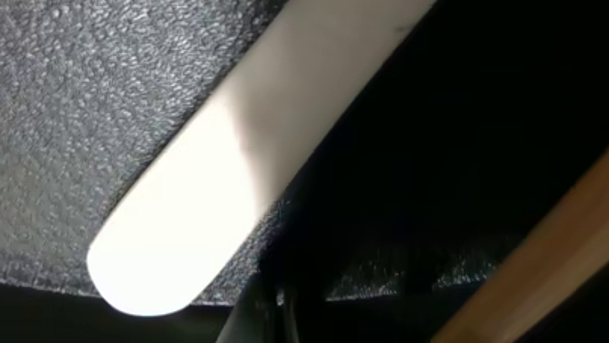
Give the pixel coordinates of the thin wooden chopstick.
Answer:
(588, 209)

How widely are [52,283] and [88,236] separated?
1.8 cm

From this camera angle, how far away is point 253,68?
83mm

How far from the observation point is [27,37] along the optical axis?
0.273 feet

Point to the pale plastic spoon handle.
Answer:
(254, 148)

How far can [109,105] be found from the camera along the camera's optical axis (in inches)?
3.50

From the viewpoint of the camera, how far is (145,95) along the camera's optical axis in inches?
3.46

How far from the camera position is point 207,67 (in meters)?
0.085

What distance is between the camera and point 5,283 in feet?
0.362

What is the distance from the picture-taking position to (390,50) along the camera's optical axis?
8.1cm

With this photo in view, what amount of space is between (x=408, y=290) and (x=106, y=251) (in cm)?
6.3

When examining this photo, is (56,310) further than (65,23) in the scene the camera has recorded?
Yes

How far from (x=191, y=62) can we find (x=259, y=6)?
0.016 metres

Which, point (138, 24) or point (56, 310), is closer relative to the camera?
point (138, 24)

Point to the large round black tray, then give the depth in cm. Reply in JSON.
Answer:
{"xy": [29, 88], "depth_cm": 8.8}

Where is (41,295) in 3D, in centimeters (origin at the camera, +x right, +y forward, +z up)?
(-6.0, 11.1, -2.8)

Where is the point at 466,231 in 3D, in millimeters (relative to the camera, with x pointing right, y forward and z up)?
(31, 98, -12)

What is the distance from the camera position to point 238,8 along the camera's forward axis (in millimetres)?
81

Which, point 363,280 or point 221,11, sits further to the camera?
point 363,280
